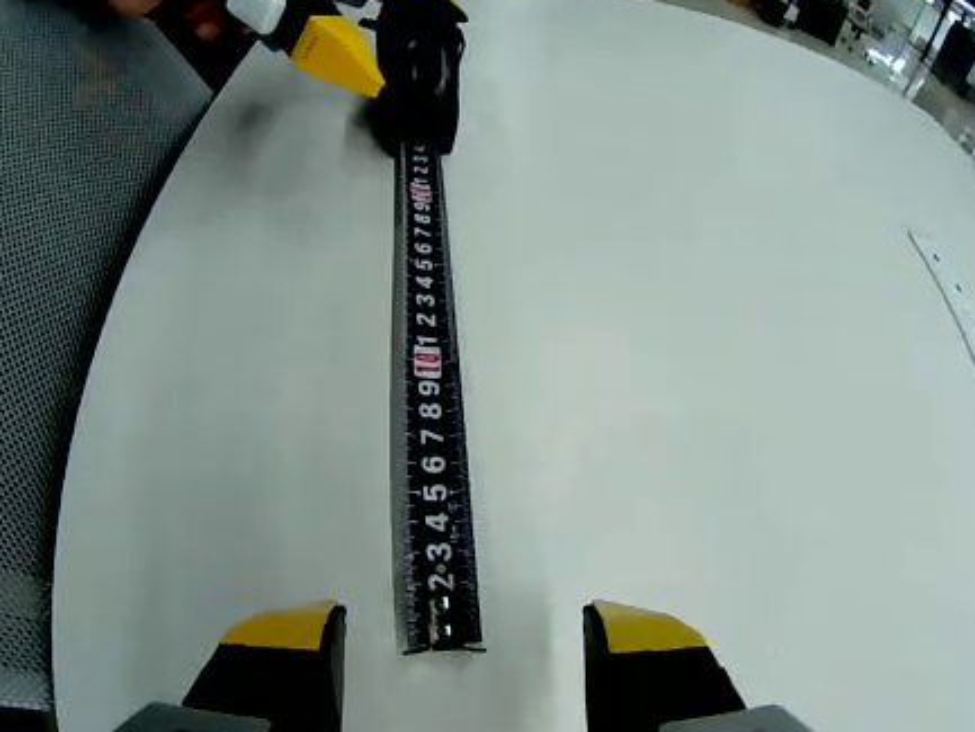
How wide should I open the fingers to get around the tape measure at <440, 618>, in inches? No need to be exact.
1 in
How far is the tape measure at <440, 618> from me, looking through this camera?
A: 3 in B: 5 in
B
